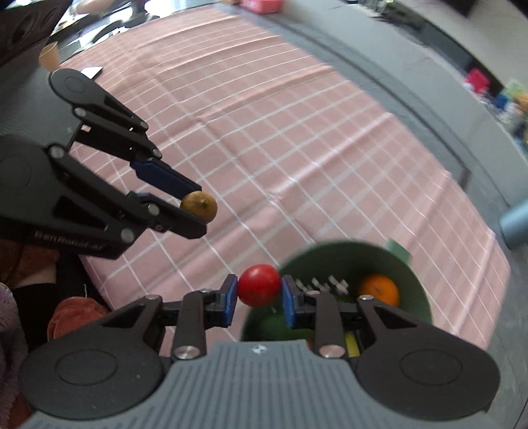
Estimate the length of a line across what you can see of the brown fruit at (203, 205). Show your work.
Actual size ≈ 2.5 cm
Edge pixels: (185, 196), (216, 213)
Size in pixels = √((216 − 185)² + (213 − 196)²) = 35 px
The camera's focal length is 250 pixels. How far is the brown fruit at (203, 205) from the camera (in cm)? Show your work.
Distance from the camera = focal length × actual size / size in pixels = 250 × 2.5 / 35 = 17.9 cm
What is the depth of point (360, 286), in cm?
25.2
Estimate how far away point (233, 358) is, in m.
0.05
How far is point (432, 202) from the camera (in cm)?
36.4
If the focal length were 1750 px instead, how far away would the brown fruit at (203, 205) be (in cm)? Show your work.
Distance from the camera = focal length × actual size / size in pixels = 1750 × 2.5 / 35 = 125.0 cm
